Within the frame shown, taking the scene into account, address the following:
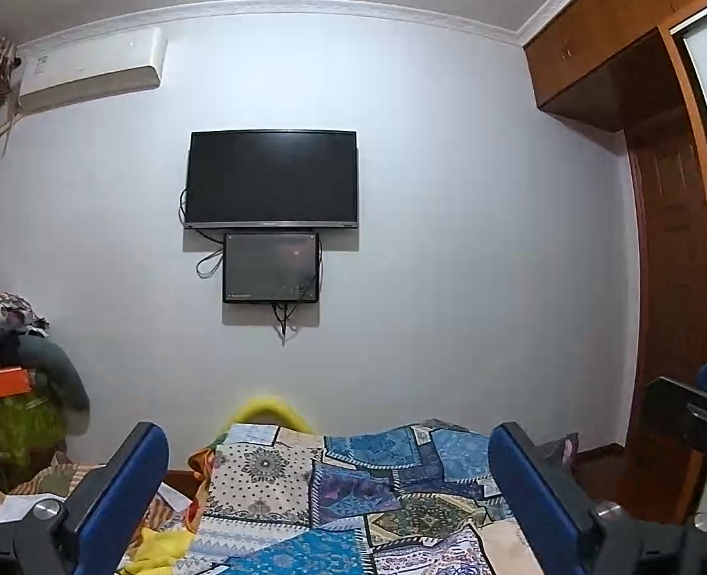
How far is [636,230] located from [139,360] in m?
2.795

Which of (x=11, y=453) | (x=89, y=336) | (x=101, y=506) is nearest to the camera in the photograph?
(x=101, y=506)

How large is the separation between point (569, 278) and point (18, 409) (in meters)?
2.668

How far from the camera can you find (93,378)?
150.4 cm

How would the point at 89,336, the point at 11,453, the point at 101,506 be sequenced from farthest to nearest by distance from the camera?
1. the point at 89,336
2. the point at 11,453
3. the point at 101,506

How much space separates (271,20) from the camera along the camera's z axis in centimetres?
169.6

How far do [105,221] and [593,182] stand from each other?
103.34 inches

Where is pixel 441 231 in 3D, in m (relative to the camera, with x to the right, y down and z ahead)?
(0.410, -0.260, 1.795)

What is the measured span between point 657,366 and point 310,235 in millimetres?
2021

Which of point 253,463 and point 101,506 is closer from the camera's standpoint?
point 101,506

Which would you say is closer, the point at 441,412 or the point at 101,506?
the point at 101,506

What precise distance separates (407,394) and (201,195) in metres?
1.267

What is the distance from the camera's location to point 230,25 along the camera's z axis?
1660 mm

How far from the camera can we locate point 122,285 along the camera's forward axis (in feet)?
5.091

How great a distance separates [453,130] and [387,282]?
0.848 metres

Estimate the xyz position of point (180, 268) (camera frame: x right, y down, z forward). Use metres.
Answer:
(-0.749, -0.091, 1.602)

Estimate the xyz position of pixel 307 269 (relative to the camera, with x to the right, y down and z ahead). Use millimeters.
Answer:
(-187, -73, 1613)

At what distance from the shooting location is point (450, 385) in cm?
178.5

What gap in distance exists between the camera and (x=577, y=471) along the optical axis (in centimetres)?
183.5

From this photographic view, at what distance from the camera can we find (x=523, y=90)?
1.923 m

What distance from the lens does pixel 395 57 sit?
1.798 m

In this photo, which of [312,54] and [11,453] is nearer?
[11,453]

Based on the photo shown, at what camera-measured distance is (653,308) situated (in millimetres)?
1792
